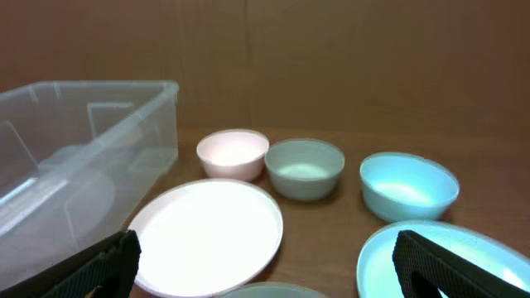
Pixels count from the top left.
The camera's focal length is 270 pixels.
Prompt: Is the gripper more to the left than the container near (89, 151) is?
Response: No

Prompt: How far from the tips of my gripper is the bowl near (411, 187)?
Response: Around 37.5 cm

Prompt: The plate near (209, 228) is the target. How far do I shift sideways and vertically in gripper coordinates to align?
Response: Left 7.0 cm, down 16.7 cm

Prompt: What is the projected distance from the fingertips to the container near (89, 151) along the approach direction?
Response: Around 17.3 cm

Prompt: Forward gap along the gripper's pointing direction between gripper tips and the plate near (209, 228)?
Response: Around 20.0 cm

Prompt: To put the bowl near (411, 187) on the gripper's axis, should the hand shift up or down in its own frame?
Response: Down

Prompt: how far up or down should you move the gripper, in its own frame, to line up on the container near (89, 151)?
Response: Down 4.6 cm

